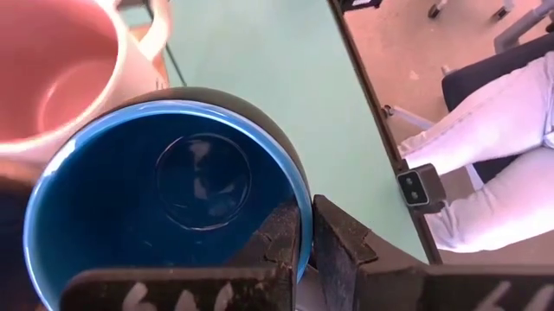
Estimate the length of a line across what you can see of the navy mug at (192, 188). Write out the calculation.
Physical size: about 8.8 cm
Endpoints: (27, 209), (304, 175)
Size in pixels = sqrt((304 - 27)^2 + (209 - 175)^2) = 279 px
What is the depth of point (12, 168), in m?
0.194
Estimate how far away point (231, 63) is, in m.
0.387
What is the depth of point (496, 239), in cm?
69.8
